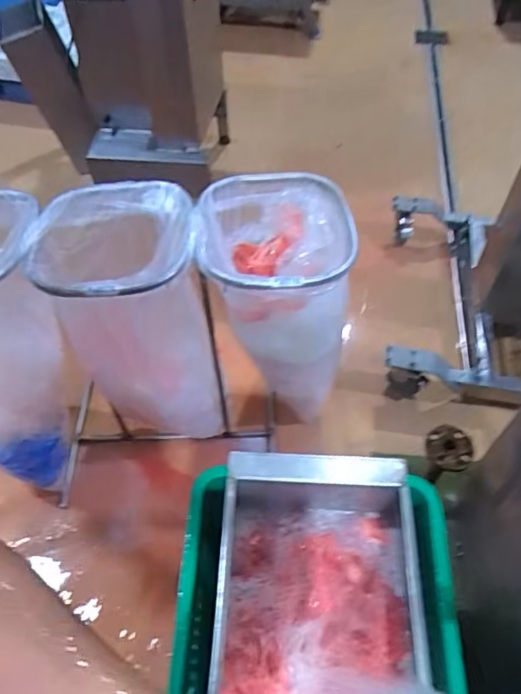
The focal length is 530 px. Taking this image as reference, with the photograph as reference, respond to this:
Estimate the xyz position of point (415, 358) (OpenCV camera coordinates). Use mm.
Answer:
(494, 36, 1681)

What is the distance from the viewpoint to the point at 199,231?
44.12 inches

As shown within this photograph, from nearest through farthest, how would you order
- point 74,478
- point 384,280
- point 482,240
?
point 74,478 → point 482,240 → point 384,280

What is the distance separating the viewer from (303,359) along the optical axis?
1.290 meters

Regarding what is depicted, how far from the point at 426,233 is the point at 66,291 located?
1856mm

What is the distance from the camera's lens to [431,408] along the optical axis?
1.735m

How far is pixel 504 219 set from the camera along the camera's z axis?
1866mm

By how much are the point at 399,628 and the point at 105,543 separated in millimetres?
1009

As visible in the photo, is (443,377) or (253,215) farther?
(443,377)

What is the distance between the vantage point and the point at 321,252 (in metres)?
1.039

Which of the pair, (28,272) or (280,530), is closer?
(280,530)

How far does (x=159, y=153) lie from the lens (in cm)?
270.9

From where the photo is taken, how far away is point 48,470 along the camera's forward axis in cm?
146.9

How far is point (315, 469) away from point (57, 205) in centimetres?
85.6

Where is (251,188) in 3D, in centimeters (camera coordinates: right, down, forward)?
(-2.2, -37.6, 125.2)

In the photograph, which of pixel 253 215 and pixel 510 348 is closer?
pixel 253 215

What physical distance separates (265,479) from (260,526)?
112mm

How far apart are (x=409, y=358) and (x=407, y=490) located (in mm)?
965

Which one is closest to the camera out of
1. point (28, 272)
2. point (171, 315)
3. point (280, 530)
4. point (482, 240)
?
point (280, 530)

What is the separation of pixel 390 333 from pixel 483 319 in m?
0.365

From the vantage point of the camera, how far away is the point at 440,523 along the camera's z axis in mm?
740

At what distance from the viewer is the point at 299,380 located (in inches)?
57.08

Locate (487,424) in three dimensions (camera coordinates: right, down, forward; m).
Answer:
(0.732, 0.249, 1.701)
